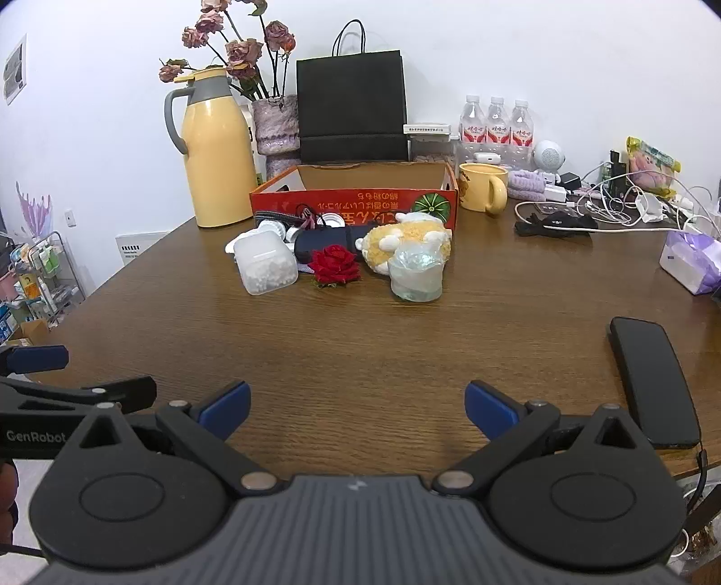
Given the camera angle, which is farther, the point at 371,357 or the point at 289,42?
the point at 289,42

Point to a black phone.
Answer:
[651,383]

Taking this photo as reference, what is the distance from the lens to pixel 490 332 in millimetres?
296

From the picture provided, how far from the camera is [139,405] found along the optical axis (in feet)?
0.48

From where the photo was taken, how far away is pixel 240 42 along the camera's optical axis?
0.52m

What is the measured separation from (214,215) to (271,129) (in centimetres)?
29.0

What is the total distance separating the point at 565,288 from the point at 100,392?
43.7 cm

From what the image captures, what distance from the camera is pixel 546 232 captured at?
472mm

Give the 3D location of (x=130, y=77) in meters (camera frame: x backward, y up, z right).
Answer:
(-0.759, 0.781, -0.803)

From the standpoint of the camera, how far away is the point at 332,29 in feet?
2.09

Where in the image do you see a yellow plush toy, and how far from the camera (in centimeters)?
(406,236), 36.6 centimeters

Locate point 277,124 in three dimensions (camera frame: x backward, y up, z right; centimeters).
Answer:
(-70.2, 42.2, -19.8)

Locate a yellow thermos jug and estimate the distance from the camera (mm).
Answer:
(216, 147), 513 mm

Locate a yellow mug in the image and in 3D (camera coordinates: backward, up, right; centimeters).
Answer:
(483,186), at (-54.3, 20.4, 21.7)

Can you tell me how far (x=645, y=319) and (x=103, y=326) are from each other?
666 millimetres

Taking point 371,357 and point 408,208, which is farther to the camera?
point 408,208

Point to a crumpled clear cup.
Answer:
(417,274)

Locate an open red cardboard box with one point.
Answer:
(357, 207)

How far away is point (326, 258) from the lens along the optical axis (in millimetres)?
378

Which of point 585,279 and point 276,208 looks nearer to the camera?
point 585,279

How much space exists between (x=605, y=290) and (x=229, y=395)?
427 mm

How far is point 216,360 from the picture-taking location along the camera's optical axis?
0.29 meters

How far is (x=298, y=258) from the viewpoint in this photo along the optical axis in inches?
16.30
